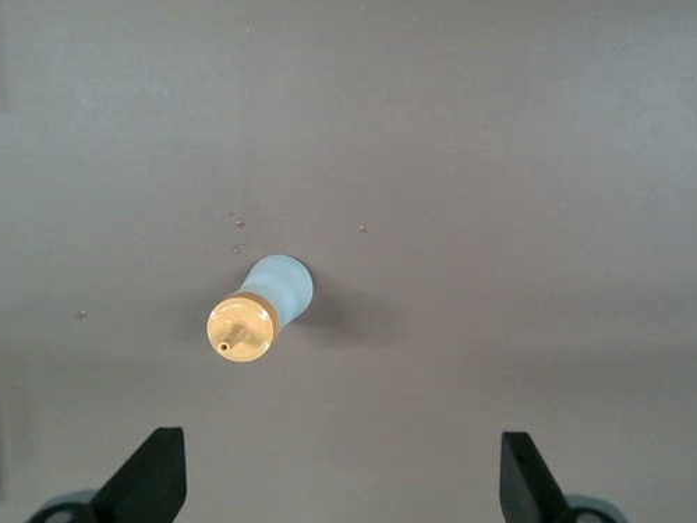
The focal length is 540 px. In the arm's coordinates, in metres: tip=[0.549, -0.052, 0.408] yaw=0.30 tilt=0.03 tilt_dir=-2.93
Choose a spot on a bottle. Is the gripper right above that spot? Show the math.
Bottle: pixel (244, 324)
Going straight down, the gripper lands at: (381, 258)
Error right in the image ≈ -0.102 m
Error up in the image ≈ -0.028 m
Image right, in the arm's axes = (cos(yaw), sin(yaw)) = (cos(0.30), sin(0.30)) = (0.955, 0.296)
Image up, in the arm's axes = (-sin(yaw), cos(yaw)) = (-0.296, 0.955)
Move = error right · image right + error up · image up = -0.102 · (0.955, 0.296) + (-0.028) · (-0.296, 0.955) = (-0.089, -0.057) m
New position = tip + move = (0.549, -0.052) + (-0.089, -0.057) = (0.460, -0.109) m
Distance to move = √((-0.089)² + (-0.057)²) = 0.106 m
Lined up (within 0.02 m)? 0.106 ≥ 0.02, so no
